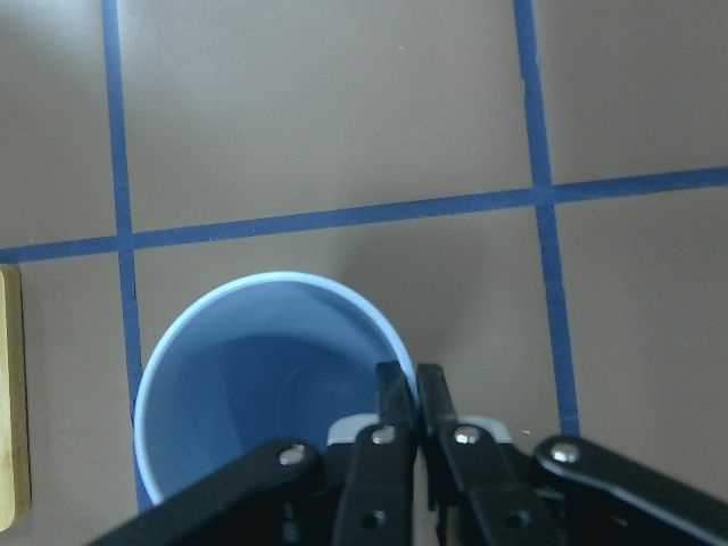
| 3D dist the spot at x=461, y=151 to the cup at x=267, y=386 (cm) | 14.8 |
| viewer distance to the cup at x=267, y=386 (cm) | 22.5 |
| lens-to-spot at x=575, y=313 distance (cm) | 26.2 |
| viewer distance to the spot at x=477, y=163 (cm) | 26.9 |
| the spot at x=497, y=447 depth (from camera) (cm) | 10.8 |
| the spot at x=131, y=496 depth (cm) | 29.0 |
